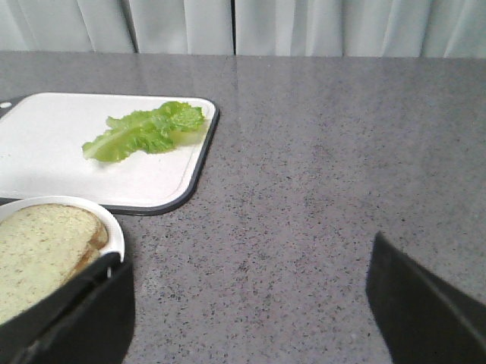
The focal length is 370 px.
- Going to the bread at (49, 240) and then back again, does the gripper move rightward first, in the camera's view?
- No
- A gripper sweeps horizontally across the image from the left edge to the right edge. Which does it pass first, the bread at (49, 240) or the lettuce at (149, 132)?
- The bread
- If the image is read out row by row starting from the top, is the bread at (49, 240) reached before the lettuce at (149, 132)?
- No
